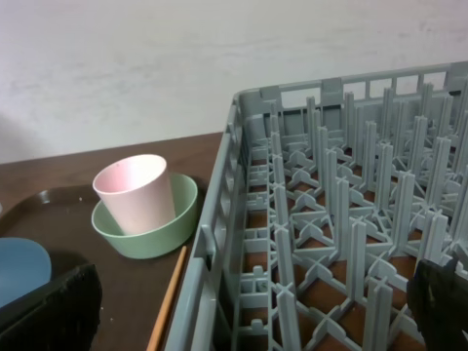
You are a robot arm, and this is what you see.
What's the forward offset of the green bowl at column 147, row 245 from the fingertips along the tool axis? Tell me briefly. Roughly 18.6 centimetres.
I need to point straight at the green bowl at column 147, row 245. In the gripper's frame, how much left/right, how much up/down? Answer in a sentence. Move the gripper 10.3 centimetres to the left and 12.5 centimetres down.
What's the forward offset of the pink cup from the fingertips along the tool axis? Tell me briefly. Roughly 19.4 centimetres.
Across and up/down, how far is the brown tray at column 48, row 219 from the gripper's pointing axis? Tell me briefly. You'd move 28.5 centimetres to the left and 17.0 centimetres down.
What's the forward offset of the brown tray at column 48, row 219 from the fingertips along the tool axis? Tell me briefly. Roughly 30.0 centimetres.
